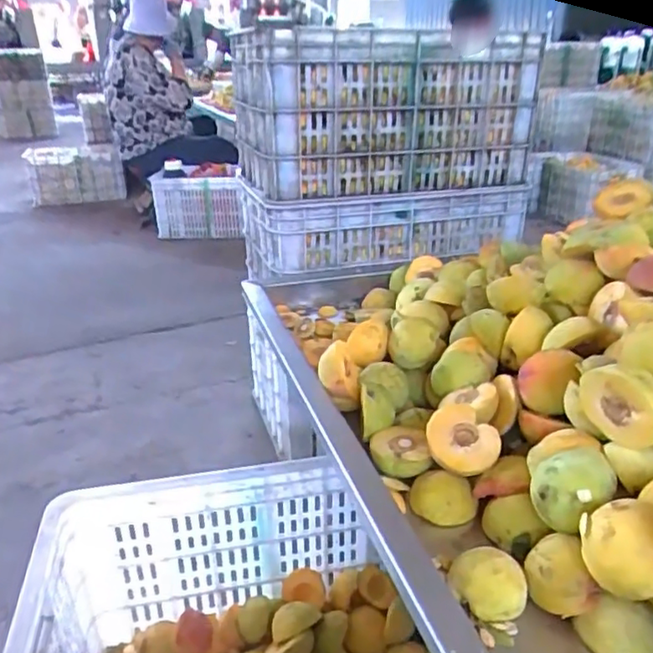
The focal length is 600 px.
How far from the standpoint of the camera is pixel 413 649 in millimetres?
795

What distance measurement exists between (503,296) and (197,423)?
931 mm

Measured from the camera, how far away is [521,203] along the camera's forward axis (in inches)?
46.59

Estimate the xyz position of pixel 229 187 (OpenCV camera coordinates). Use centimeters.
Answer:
(-41.2, -59.4, 255.5)

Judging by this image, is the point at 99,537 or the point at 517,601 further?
the point at 99,537

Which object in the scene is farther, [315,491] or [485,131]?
[485,131]

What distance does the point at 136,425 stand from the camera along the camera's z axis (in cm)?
140.4

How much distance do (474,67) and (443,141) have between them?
13.1 centimetres

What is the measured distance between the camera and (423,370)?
68.2 cm

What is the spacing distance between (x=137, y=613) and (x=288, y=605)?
210 millimetres

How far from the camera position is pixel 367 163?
105.5 cm

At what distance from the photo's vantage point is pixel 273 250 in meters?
1.069

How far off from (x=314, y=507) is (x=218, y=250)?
2046 mm

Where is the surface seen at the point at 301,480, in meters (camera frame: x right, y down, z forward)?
(-0.033, 0.206, 0.802)

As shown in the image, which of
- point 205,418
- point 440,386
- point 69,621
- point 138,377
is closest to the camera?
point 440,386

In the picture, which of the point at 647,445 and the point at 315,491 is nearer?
the point at 647,445

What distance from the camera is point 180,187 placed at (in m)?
2.655

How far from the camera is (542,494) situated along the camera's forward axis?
439mm

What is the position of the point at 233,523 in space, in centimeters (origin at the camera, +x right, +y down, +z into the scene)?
(-12.5, 26.5, 80.8)

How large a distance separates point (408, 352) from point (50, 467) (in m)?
0.905

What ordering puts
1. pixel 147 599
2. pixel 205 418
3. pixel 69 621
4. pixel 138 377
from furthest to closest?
pixel 138 377
pixel 205 418
pixel 147 599
pixel 69 621

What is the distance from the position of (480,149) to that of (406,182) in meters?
0.153

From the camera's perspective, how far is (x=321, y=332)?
0.869 metres
